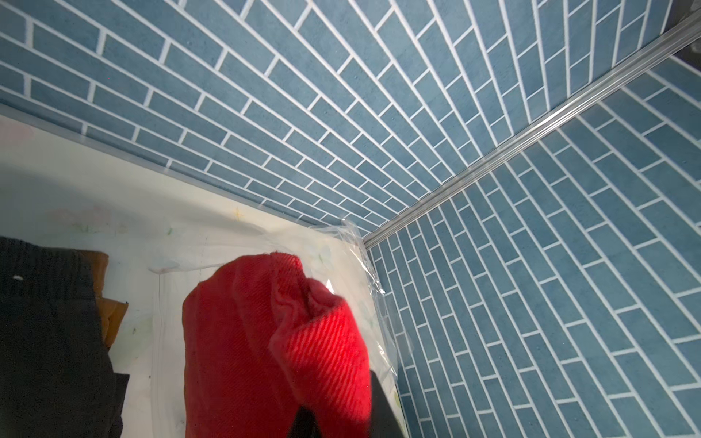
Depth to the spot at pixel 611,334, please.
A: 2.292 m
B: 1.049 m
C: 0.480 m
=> C
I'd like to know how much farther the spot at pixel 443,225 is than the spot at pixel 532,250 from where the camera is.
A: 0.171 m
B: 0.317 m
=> A
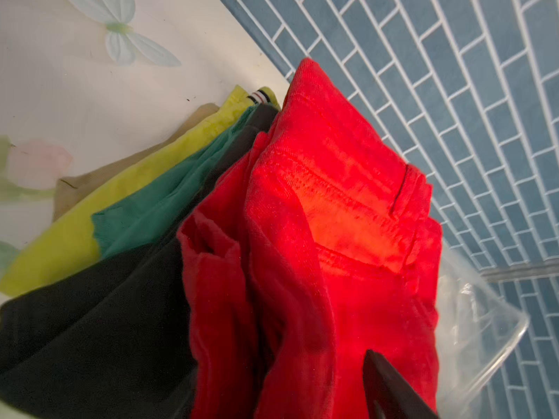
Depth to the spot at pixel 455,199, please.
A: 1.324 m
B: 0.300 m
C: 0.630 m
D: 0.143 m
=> C
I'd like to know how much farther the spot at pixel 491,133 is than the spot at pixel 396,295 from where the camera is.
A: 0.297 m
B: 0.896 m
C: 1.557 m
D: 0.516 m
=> A
